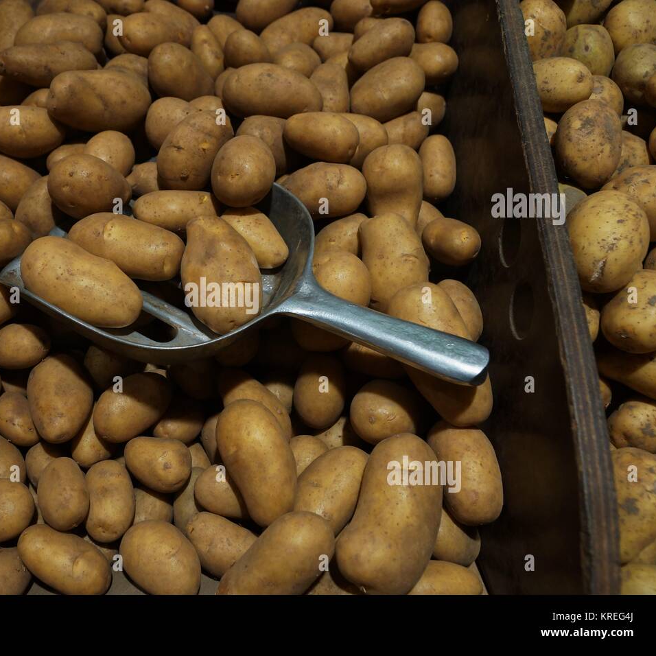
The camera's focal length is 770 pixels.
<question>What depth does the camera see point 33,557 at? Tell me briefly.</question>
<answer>Maybe 0.471 m.</answer>
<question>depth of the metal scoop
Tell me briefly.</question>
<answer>Around 0.484 m.</answer>
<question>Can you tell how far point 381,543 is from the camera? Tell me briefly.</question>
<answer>Estimated at 0.432 m.</answer>
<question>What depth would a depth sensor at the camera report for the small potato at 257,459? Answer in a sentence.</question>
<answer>It's about 0.463 m away.</answer>
